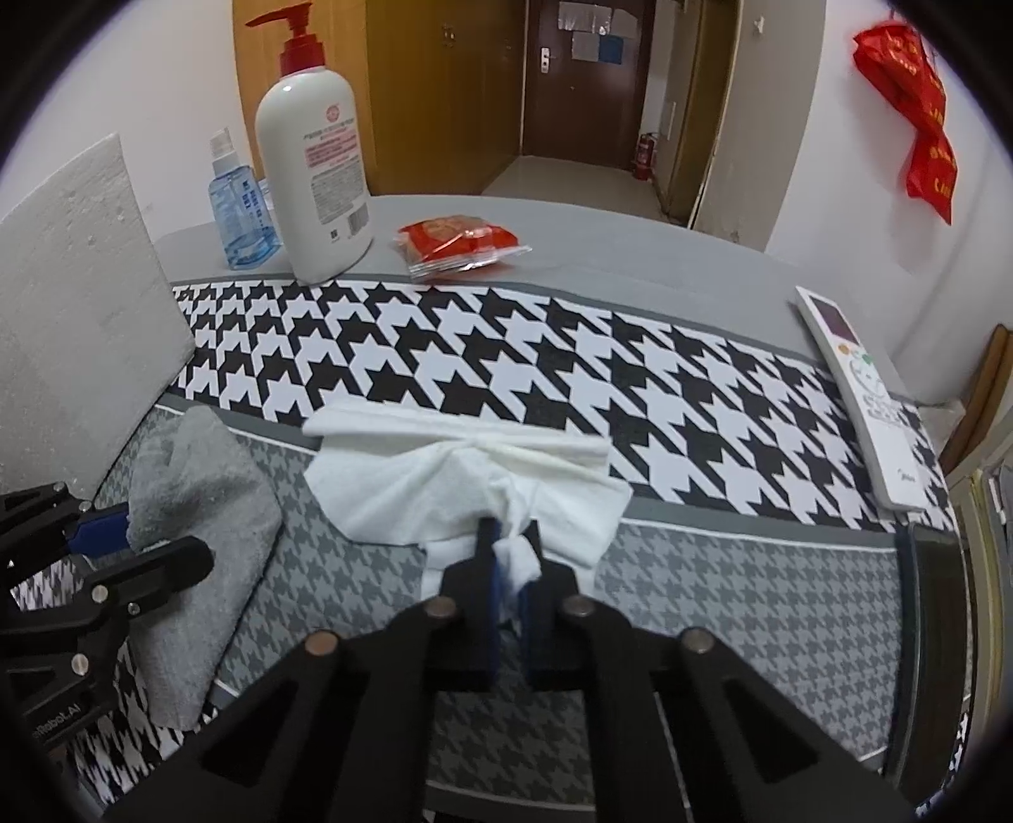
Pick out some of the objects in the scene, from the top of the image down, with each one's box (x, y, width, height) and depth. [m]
1. white pump bottle: [247, 3, 126, 281], 0.149 m
2. blue spray bottle: [209, 129, 71, 141], 0.239 m
3. red fire extinguisher: [634, 134, 22, 46], 2.466 m
4. red snack package: [397, 215, 133, 63], 0.209 m

